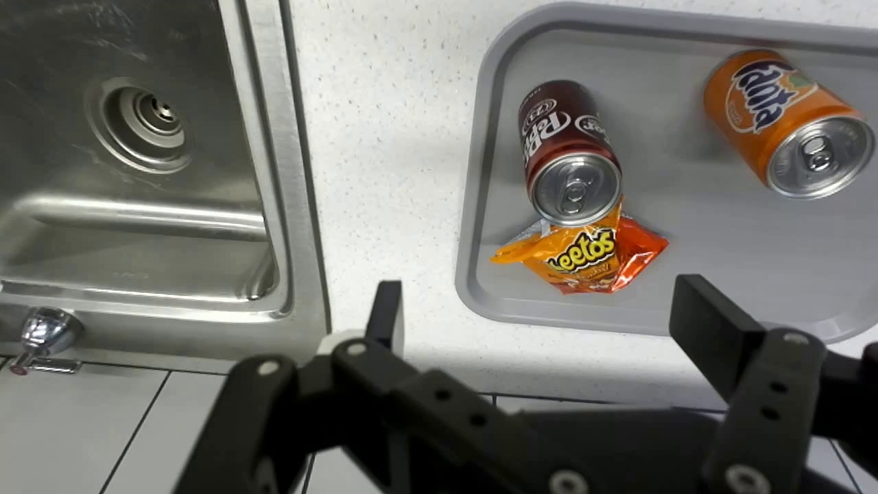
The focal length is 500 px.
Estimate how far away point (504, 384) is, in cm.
60.8
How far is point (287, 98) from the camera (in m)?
0.38
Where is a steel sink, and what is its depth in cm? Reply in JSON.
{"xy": [164, 220], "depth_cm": 60.5}
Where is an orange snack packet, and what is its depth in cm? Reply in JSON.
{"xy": [589, 256], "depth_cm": 38.9}
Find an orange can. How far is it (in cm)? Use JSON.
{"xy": [768, 109], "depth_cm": 29.1}
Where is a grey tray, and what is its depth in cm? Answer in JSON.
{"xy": [727, 253], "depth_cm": 45.6}
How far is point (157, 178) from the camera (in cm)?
60.1
